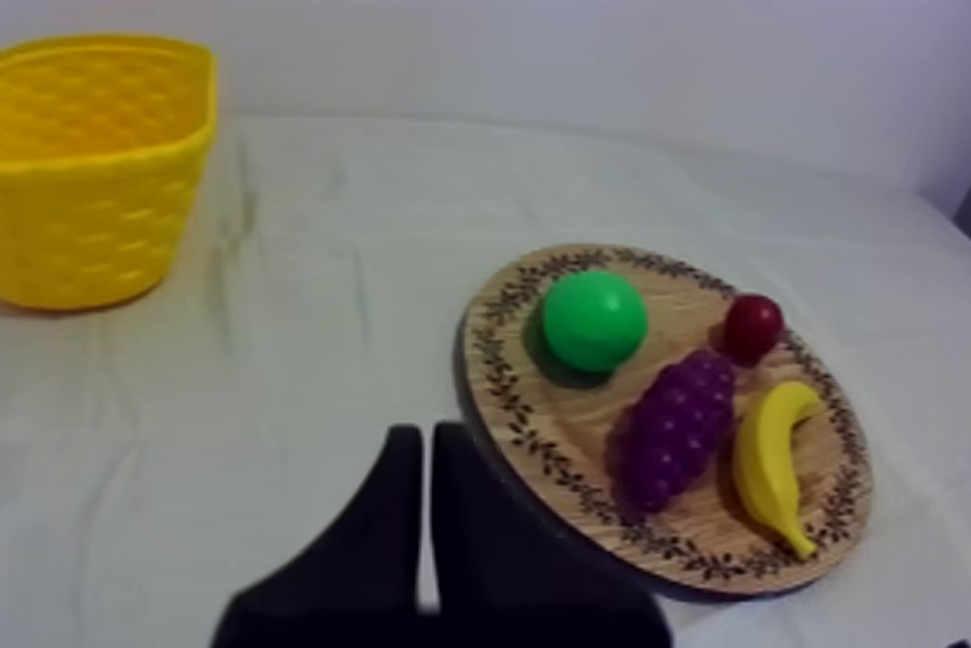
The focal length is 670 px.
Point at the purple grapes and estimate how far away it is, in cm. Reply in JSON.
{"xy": [674, 423], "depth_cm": 34.8}
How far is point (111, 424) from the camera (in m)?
0.34
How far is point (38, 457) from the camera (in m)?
0.31
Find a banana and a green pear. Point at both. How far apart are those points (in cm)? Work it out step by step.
Banana: at (775, 461), depth: about 36.0 cm
Green pear: at (596, 319), depth: about 40.8 cm
Gap in the image plane: about 13.8 cm
Depth gap = 40.8 - 36.0 = 4.8 cm
Straight-line distance = sqrt(gap in the image plane^2 + depth gap^2) = sqrt(13.8^2 + 4.8^2) = 14.6 cm
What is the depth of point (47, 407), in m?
0.34
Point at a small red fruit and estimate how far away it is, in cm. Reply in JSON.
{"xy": [753, 324], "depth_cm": 46.6}
